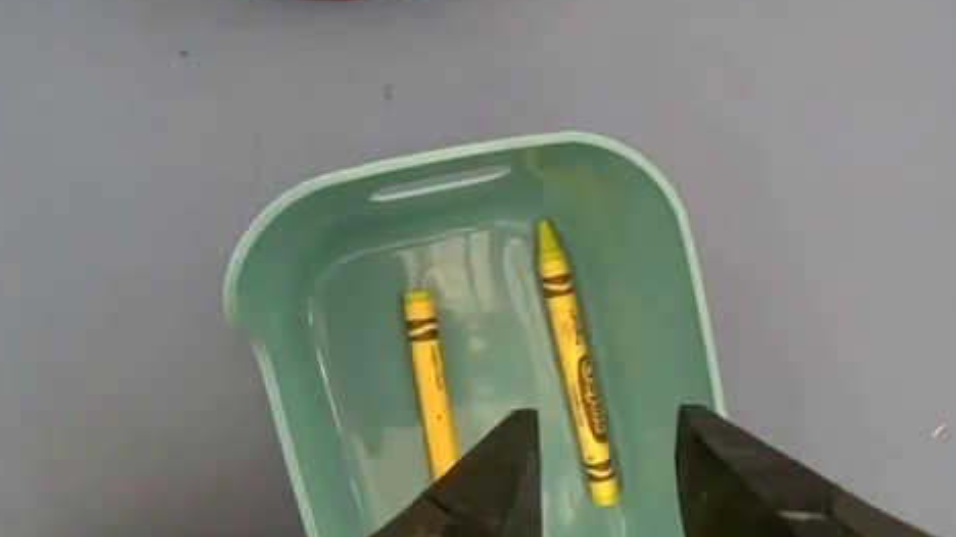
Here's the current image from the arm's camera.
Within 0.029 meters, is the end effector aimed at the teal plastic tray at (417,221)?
no
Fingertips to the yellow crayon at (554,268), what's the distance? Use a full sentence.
The yellow crayon at (554,268) sits 0.098 meters from the gripper's fingertips.
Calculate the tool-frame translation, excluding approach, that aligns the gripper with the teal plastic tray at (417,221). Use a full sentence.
The in-plane displacement from the gripper axis to the teal plastic tray at (417,221) amounts to 0.046 meters to the left and 0.021 meters up.
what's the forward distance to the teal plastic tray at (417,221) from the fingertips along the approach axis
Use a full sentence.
Measured along the approach axis, the fingertips are short of the teal plastic tray at (417,221) by 0.094 meters.
